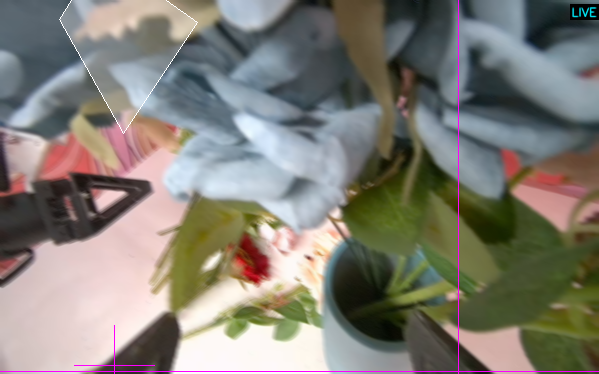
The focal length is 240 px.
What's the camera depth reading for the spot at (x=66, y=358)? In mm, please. 339 millimeters
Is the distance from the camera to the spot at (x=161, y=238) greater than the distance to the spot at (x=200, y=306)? yes
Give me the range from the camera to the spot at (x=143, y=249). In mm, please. 445 millimeters
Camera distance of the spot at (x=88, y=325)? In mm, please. 367 millimeters
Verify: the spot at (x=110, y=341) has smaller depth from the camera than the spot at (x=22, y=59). no
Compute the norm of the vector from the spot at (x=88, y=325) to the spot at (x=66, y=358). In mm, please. 43 millimeters
